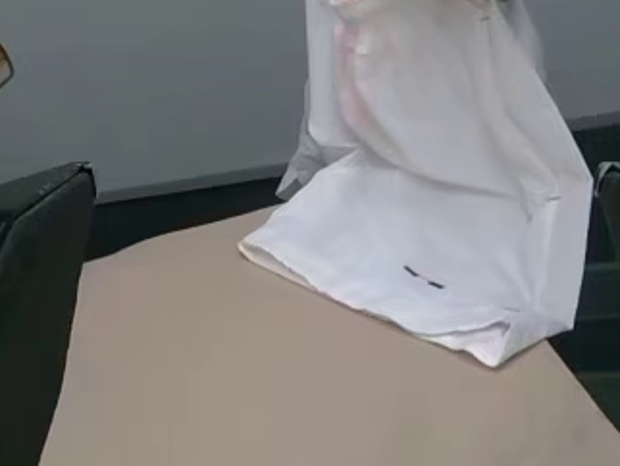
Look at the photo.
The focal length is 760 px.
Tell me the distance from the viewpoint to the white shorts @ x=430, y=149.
614 mm.

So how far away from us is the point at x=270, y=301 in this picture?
546 mm.

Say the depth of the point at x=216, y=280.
589 mm.

